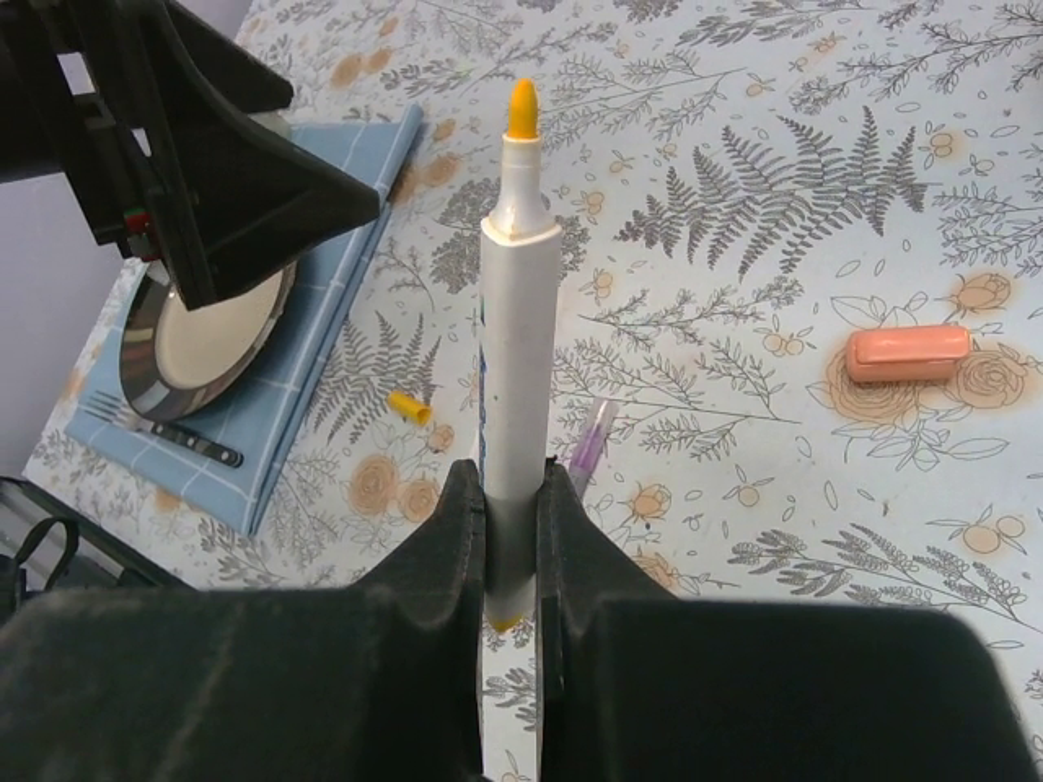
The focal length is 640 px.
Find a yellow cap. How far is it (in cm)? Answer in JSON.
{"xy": [400, 403], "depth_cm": 41.3}
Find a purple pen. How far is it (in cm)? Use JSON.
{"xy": [589, 448], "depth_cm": 33.3}
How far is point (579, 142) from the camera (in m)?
0.420
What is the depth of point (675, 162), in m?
0.377
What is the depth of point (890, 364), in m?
0.269
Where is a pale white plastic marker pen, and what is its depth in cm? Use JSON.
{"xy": [519, 228], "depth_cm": 9.2}
